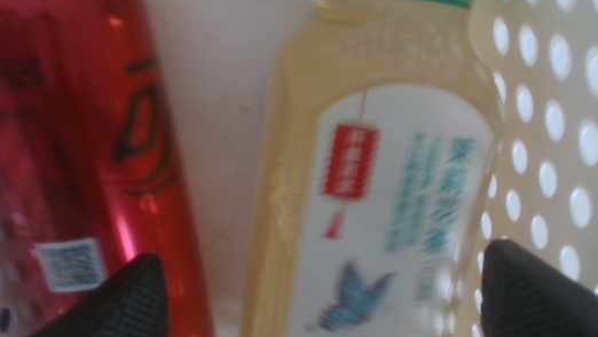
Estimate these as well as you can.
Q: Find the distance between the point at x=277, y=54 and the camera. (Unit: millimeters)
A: Approximately 180mm
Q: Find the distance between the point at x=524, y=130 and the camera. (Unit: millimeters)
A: Approximately 188mm
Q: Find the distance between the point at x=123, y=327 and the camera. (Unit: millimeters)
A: Approximately 96mm
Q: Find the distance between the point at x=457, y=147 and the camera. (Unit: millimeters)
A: Approximately 153mm
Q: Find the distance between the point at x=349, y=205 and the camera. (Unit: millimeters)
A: Approximately 157mm
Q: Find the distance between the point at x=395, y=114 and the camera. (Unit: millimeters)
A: Approximately 148mm
